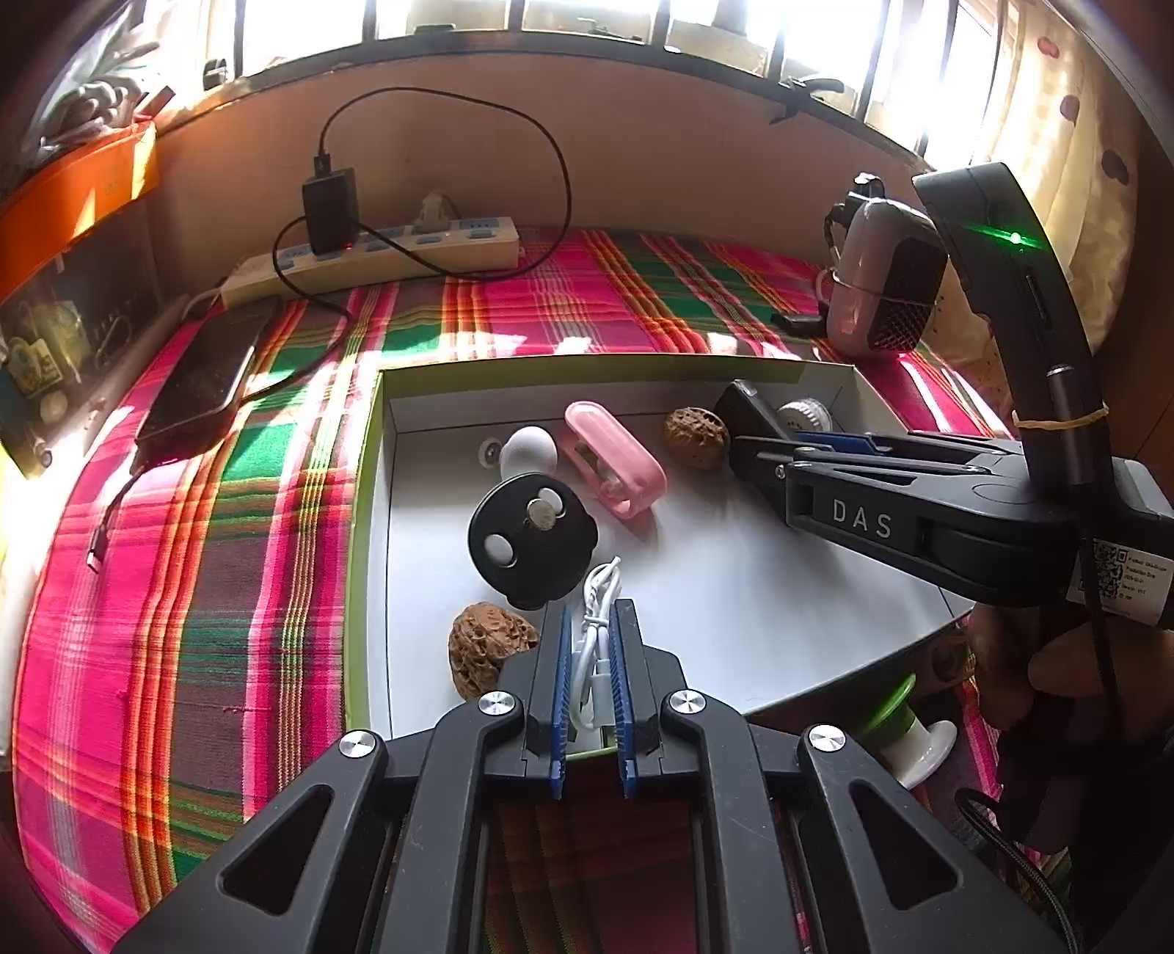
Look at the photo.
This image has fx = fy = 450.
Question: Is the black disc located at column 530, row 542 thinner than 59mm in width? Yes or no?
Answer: Yes

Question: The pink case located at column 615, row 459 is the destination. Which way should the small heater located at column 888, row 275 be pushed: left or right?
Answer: left

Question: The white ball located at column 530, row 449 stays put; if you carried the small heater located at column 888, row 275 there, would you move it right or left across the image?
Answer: left

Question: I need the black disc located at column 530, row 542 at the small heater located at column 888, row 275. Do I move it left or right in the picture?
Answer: right

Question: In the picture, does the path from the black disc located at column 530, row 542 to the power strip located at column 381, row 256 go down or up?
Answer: up

